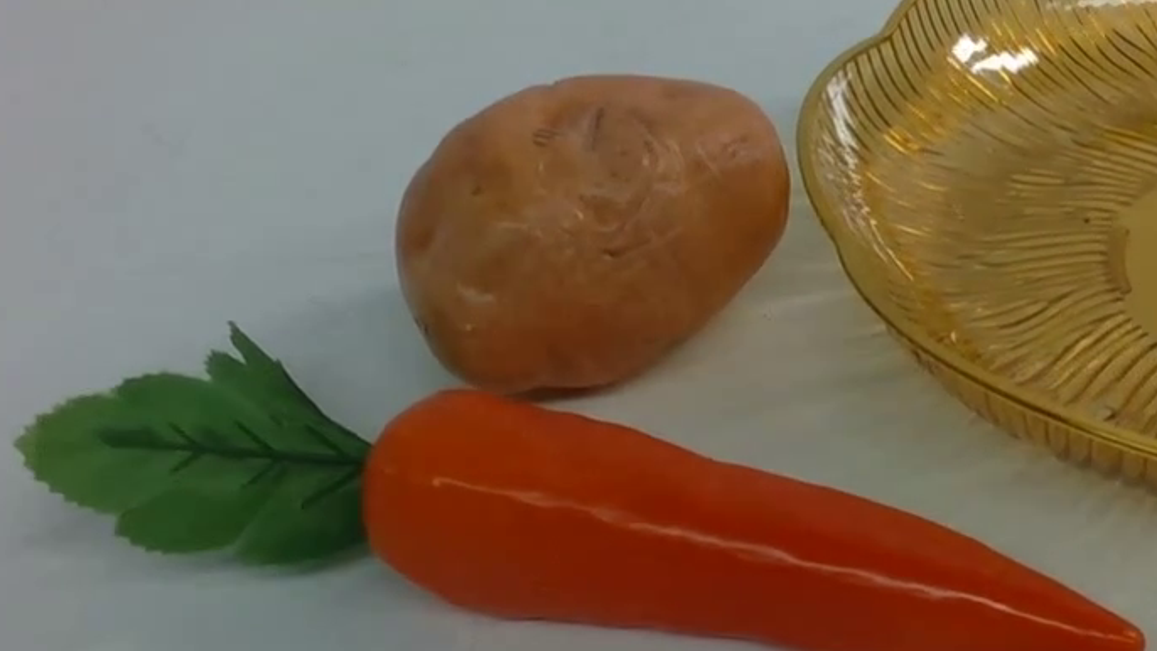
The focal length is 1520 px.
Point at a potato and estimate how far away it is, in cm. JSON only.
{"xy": [597, 199], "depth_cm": 31.2}
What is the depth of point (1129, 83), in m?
0.402
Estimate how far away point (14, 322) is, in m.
0.373
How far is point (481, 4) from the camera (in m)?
0.488
